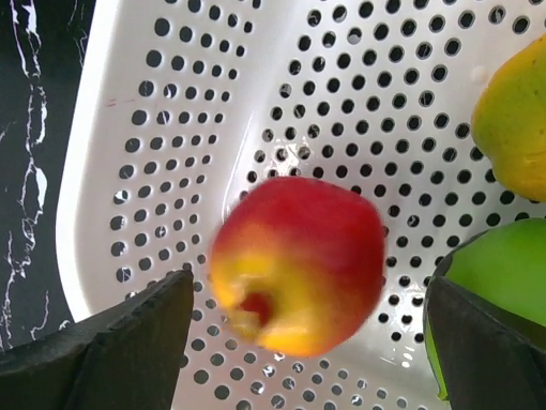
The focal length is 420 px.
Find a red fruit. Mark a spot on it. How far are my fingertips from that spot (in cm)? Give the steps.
Where the fingertips would meet: pixel (307, 284), depth ≈ 14.9 cm
Red fruit: pixel (298, 256), depth ≈ 15.5 cm
Ahead = object depth - fingertip depth = 15.5 - 14.9 = 0.6 cm
Right of the fingertips ≈ -0.4 cm
Down from the fingertips ≈ -0.9 cm
Total distance = √(ahead² + right² + down²) = √(0.6² + (-0.4)² + (-0.9)²) = 1.2 cm
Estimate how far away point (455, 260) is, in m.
0.16
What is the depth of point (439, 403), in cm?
21.4
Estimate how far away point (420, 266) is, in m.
0.21
